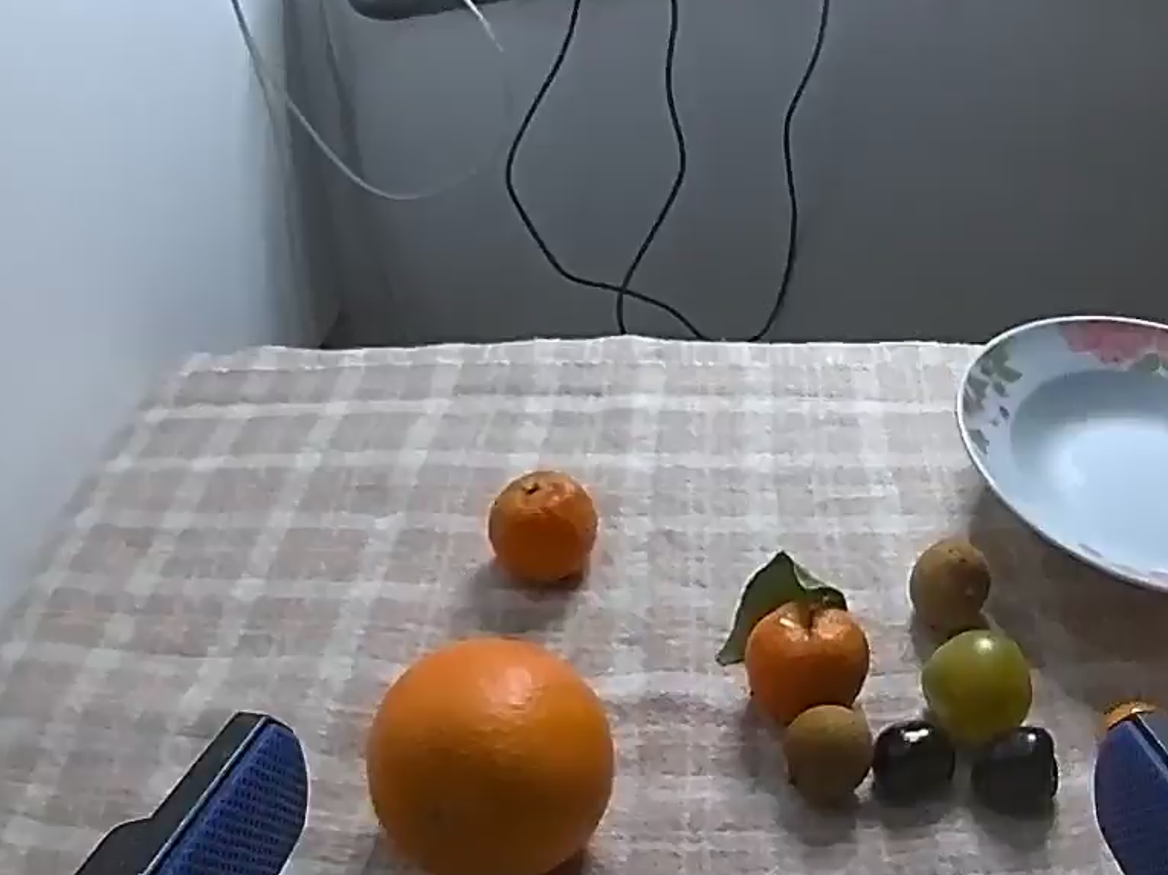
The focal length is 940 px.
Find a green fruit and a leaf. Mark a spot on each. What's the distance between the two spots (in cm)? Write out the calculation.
Green fruit: at (979, 683), depth ≈ 26.2 cm
Leaf: at (776, 587), depth ≈ 29.7 cm
Difference in the image plane ≈ 6.3 cm
Depth difference = 29.7 − 26.2 = 3.5 cm
Straight-line distance = √(difference in the image plane² + depth difference²) = √(6.3² + 3.5²) = 7.2 cm
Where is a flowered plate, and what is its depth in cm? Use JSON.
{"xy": [1148, 448], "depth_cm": 37.8}
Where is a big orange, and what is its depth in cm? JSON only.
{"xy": [487, 752], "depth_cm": 20.6}
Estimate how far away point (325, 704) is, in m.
0.284
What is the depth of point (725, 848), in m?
0.245
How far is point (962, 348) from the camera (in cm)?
45.6
